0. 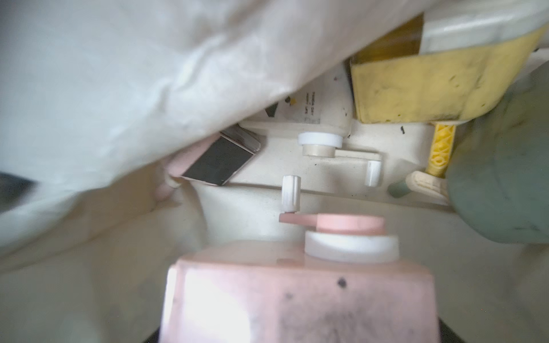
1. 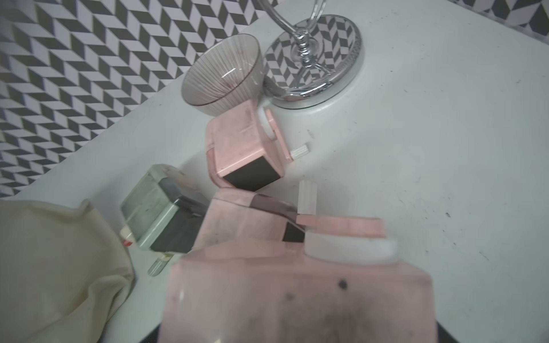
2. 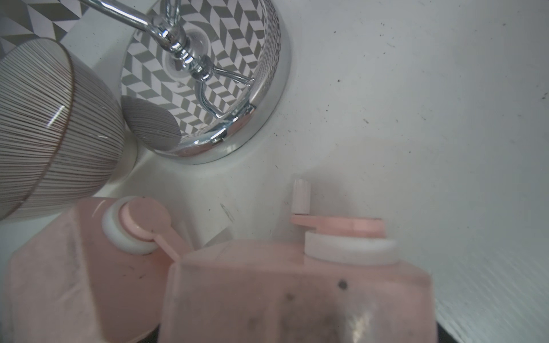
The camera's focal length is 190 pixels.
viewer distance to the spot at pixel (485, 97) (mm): 120
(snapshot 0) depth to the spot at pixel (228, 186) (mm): 177
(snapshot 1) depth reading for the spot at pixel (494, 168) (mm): 158
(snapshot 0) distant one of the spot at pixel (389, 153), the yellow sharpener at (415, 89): spot at pixel (389, 153)
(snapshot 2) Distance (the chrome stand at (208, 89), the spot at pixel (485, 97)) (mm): 186
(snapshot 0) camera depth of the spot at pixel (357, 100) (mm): 131
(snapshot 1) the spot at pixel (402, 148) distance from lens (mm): 190
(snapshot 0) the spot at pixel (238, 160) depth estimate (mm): 158
